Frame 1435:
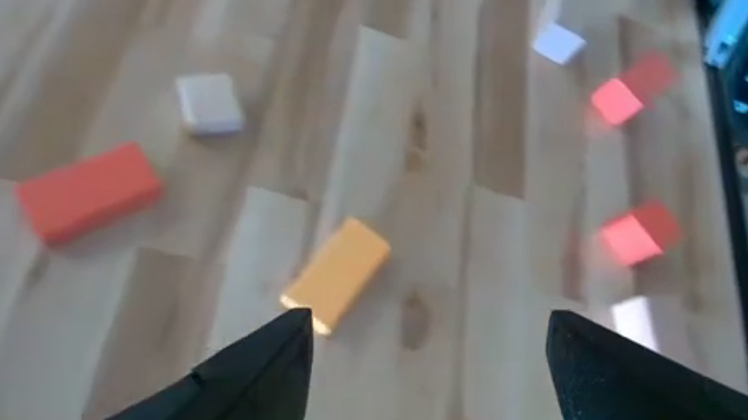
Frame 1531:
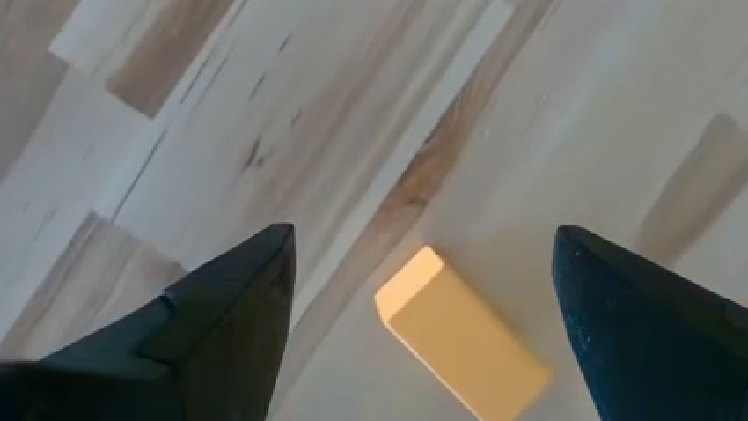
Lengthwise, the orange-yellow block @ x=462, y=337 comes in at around 66 mm.
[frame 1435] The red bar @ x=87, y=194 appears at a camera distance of 250 mm.
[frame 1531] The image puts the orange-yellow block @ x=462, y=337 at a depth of 195 mm.
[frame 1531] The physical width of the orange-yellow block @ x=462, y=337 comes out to 30 mm.
